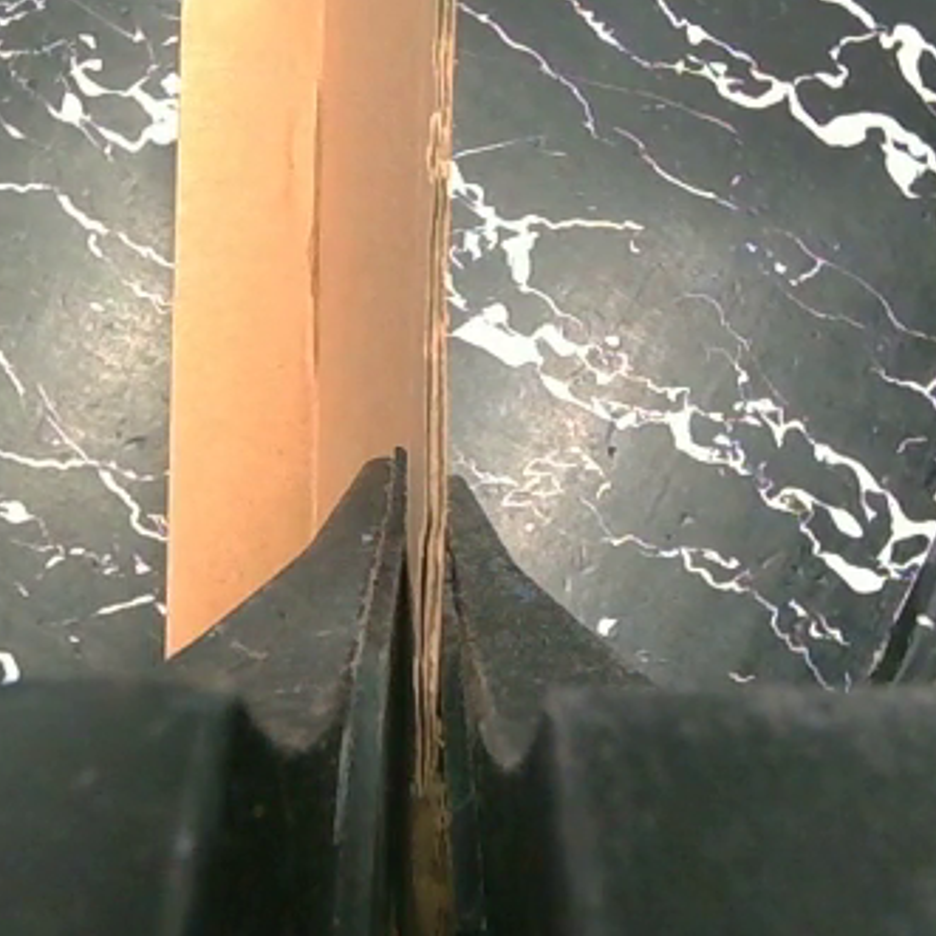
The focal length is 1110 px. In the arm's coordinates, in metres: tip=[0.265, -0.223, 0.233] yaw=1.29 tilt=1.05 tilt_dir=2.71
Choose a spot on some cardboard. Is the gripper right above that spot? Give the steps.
Cardboard: pixel (292, 162)
Where the gripper would land: (263, 522)
Gap right in the image ≈ -0.009 m, ignoring height (the point only appears right of the landing spot because of the viewpoint)
Gap up in the image ≈ 0.074 m
Image right, in the arm's axes = (cos(yaw), sin(yaw)) = (cos(1.29), sin(1.29)) = (0.277, 0.961)
Image up, in the arm's axes = (-sin(yaw), cos(yaw)) = (-0.961, 0.277)
Move = gap right × image right + gap up × image up = -0.009 × (0.277, 0.961) + 0.074 × (-0.961, 0.277) = (-0.074, 0.012) m
Target = tip + move = (0.265, -0.223) + (-0.074, 0.012) = (0.191, -0.211) m
Distance to move = √((-0.074)² + 0.012²) = 0.075 m
Lined up (within 0.02 m)? 0.075 ≥ 0.02, so no
